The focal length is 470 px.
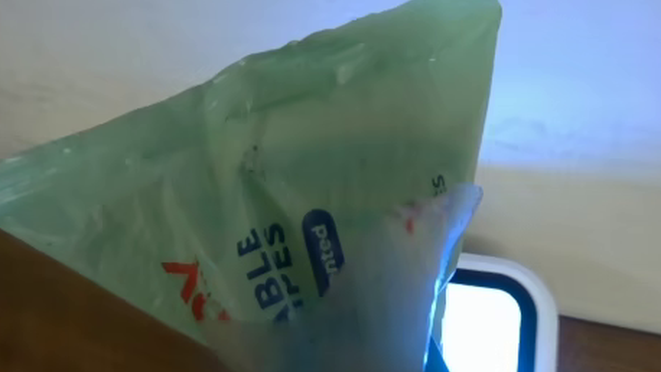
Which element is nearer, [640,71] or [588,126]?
[640,71]

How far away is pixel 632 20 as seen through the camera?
0.14 metres

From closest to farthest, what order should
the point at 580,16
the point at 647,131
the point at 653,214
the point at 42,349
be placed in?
the point at 580,16 → the point at 647,131 → the point at 653,214 → the point at 42,349

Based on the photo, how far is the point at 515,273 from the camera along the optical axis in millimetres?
184

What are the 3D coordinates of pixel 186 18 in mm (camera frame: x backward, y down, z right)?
(-207, -74, -63)

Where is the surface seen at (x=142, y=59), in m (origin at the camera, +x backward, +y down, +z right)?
(-0.237, -0.063, -0.093)

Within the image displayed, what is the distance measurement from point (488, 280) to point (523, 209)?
0.05m

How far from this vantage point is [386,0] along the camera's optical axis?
16.7cm

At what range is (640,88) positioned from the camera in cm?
15.8

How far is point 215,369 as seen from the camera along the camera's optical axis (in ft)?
0.93

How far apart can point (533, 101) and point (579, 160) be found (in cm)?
3.6

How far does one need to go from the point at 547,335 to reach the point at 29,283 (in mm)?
365

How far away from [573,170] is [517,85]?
0.161 feet

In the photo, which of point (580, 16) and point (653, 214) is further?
point (653, 214)

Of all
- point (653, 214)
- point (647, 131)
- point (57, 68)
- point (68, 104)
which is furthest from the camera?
point (68, 104)

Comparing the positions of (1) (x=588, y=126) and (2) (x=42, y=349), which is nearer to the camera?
(1) (x=588, y=126)

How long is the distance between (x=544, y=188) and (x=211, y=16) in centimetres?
16.4

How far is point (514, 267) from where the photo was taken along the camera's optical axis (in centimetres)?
18.5

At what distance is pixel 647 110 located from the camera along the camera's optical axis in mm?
162

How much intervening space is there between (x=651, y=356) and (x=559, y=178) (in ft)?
0.39

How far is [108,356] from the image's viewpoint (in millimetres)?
304

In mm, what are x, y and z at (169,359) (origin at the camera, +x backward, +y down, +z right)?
(-293, 107, -99)

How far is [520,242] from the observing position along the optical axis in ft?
0.78
